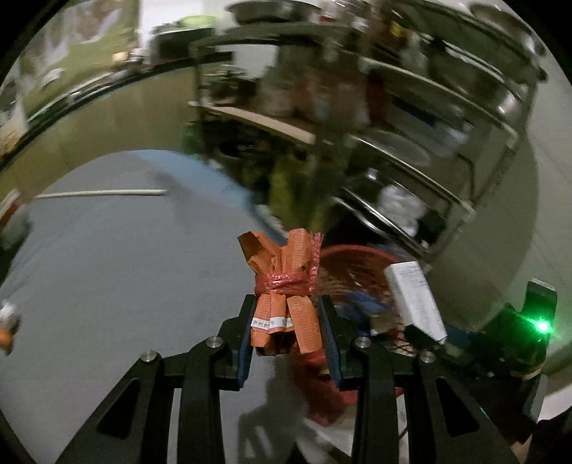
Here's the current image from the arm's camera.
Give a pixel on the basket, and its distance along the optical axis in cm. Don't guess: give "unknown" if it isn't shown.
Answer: (357, 260), 35cm
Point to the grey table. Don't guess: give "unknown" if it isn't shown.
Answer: (125, 285)
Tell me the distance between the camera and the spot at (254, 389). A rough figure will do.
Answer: 16cm.
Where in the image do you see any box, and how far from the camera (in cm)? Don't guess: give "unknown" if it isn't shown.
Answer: (414, 299), 19cm
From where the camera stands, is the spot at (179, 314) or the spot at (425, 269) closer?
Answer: The spot at (179, 314).
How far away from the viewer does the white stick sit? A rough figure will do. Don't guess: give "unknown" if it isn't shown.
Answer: 30cm.
